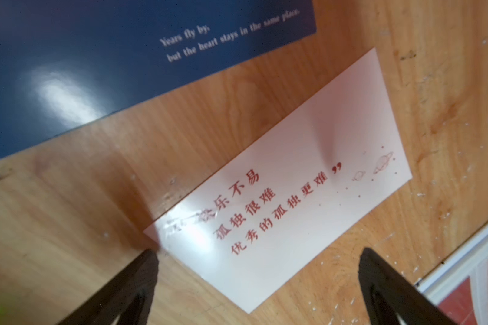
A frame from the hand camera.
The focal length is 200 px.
Prompt: Test item: indicate whether the navy blue card at <81, 42> is located left or right of the gripper.
1: right
2: left
Response: 2

Prompt: Are my finger tips less than 1 cm off from the white card at <277, 204>?
1: Yes
2: No
Response: 2

Prompt: how far is the navy blue card at <81, 42> in front of gripper along the direction its pointing
Response: 1.3 cm

Prompt: From the wrist camera's point of view, how high or low is the navy blue card at <81, 42> relative to the gripper's aim?
1: up 8.6 cm
2: down 8.6 cm
Response: 1

